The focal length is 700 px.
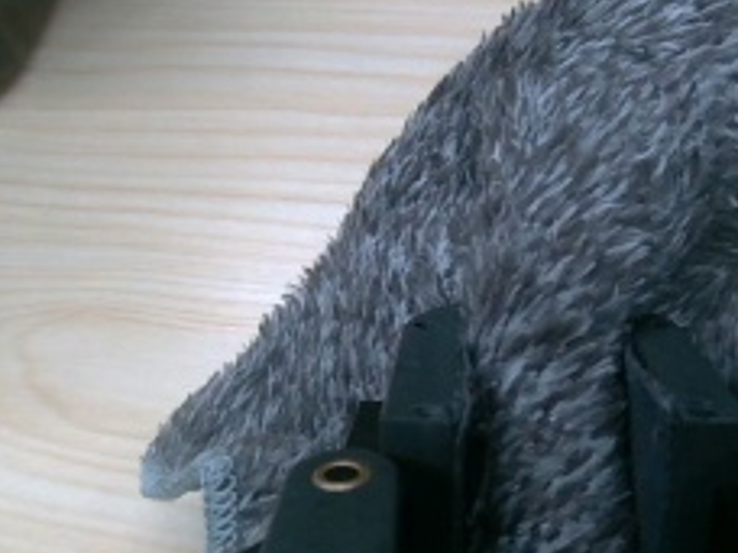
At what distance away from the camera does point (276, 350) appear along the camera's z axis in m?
0.122

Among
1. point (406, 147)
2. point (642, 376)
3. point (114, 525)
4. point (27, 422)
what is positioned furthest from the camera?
point (27, 422)

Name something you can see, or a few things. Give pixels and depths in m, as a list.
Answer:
- cloth (616,234): 0.089 m

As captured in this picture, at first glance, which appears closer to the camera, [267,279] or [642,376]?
[642,376]

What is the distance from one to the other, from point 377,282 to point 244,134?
11.8 cm

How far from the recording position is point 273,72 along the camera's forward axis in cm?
23.2

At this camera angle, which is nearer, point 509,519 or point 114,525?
point 509,519

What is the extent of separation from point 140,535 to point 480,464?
0.318 ft

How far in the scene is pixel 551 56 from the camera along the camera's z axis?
109 mm

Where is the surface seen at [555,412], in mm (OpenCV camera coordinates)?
(23, 17, 85)

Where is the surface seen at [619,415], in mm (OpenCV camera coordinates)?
(31, 17, 84)

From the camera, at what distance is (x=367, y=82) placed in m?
0.221

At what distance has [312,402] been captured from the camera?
110mm

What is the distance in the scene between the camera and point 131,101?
0.236 metres

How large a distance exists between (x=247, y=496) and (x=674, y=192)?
0.243ft

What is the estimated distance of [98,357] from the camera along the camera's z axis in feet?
0.599

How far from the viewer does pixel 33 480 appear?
0.547 feet

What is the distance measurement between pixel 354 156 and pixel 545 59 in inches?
3.89
